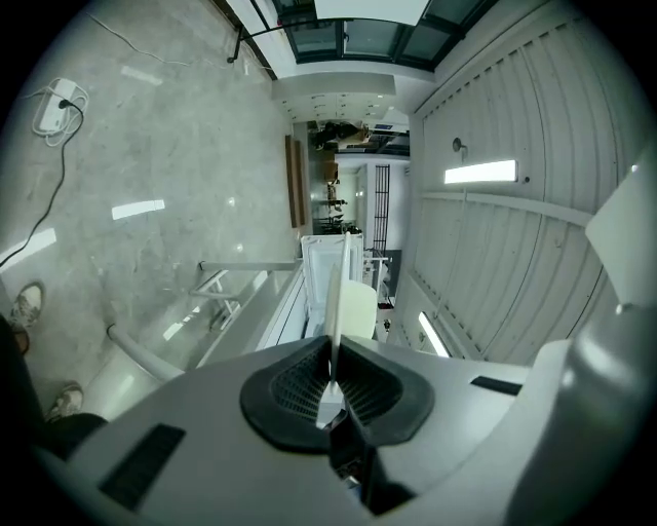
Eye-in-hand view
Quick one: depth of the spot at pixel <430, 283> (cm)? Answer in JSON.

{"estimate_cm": 290.1}

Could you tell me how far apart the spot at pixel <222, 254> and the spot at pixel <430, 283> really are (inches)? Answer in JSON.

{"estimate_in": 138.0}

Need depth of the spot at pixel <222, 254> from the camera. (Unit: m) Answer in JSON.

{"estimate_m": 1.118}

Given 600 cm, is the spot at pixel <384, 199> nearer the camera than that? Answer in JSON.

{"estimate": true}

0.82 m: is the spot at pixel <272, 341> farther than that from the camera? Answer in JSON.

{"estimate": false}

